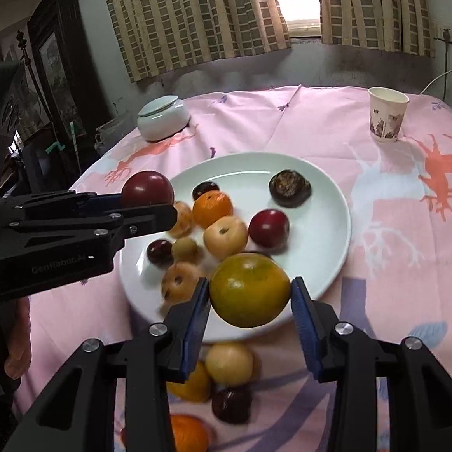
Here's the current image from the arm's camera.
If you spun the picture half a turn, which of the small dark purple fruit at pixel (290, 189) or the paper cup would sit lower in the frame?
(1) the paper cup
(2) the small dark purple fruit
(1) the paper cup
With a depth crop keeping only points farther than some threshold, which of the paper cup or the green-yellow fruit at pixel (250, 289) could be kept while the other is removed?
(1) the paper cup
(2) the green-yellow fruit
(1) the paper cup
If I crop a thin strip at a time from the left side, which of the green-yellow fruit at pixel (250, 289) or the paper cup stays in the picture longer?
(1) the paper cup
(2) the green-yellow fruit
(1) the paper cup
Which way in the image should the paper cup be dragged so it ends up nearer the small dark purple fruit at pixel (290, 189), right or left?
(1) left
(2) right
(1) left
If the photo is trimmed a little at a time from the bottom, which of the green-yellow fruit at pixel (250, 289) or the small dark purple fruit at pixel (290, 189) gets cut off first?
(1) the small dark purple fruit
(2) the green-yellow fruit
(2) the green-yellow fruit
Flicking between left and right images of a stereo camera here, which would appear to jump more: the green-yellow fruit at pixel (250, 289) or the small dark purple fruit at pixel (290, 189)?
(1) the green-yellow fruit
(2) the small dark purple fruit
(1) the green-yellow fruit
